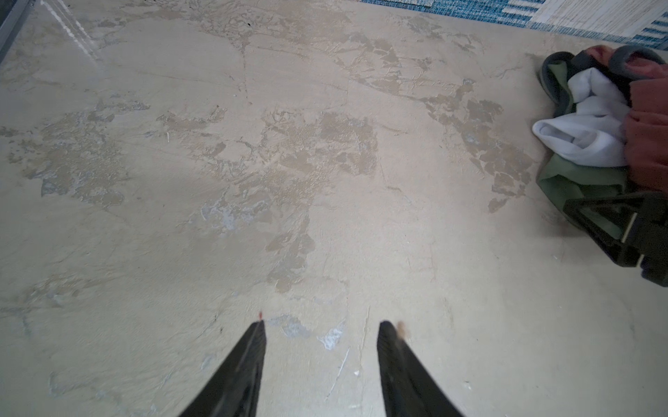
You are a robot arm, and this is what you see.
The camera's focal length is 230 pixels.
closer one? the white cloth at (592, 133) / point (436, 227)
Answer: point (436, 227)
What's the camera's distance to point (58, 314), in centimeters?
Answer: 19.3
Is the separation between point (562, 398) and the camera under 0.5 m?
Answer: Yes.
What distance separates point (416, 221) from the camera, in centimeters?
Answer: 26.9
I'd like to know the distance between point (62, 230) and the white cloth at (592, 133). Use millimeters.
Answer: 616
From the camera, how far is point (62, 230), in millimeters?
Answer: 214
